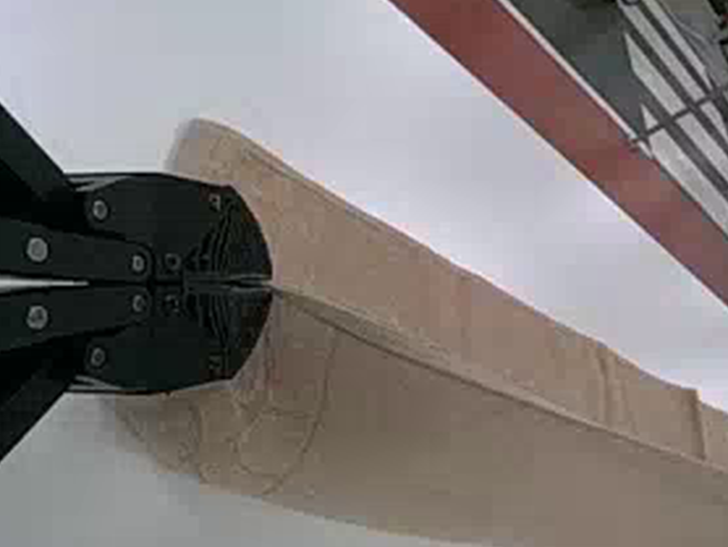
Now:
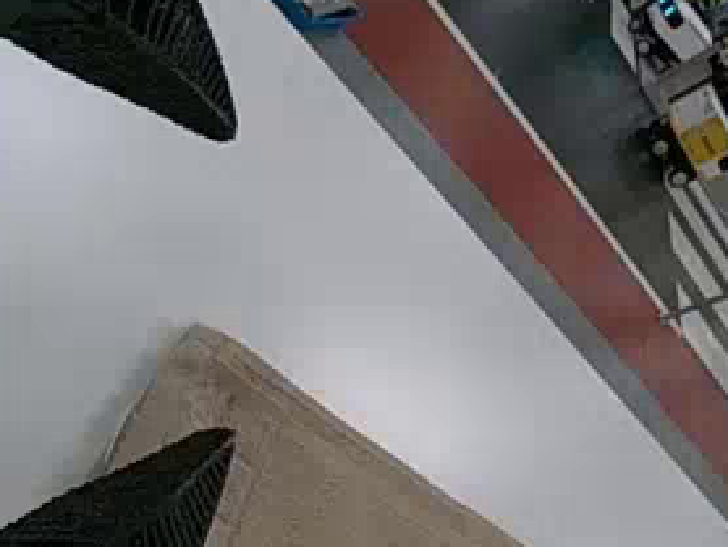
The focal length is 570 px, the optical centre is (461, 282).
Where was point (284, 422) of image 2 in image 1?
[296, 198]
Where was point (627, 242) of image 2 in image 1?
[586, 70]
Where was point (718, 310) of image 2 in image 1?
[683, 124]
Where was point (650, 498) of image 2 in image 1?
[633, 264]
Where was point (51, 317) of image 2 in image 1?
[67, 116]
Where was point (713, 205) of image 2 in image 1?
[669, 17]
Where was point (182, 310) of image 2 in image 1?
[178, 107]
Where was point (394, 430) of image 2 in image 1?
[393, 207]
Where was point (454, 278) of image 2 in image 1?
[419, 76]
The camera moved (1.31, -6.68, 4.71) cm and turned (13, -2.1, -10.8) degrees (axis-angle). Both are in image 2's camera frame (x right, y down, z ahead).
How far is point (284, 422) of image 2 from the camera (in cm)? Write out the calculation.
Same point in image 1: (296, 198)
Lens distortion: small
With the camera's turn undone = (296, 198) rotated by (-13, 2.1, 10.8) degrees = (327, 301)
Shift in y = 301 - 422 = -121 px
Pixels from centre = 301 - 282 = 19 px
Depth = (focal length × move down - pixels from centre × move ahead) / shift = (570 × (-6.68) - 19 × 4.71) / (-121) = (-3807.6 - 89.49) / (-121) = -3897.09 / (-121) = 32.2 cm
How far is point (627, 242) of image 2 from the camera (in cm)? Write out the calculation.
Same point in image 1: (586, 70)
Lens distortion: small
With the camera's turn undone = (586, 70) rotated by (-13, 2.1, 10.8) degrees = (625, 233)
Shift in y = 233 - 242 = -9 px, too small to triangulate
Estimated depth ≈ 372.6 cm
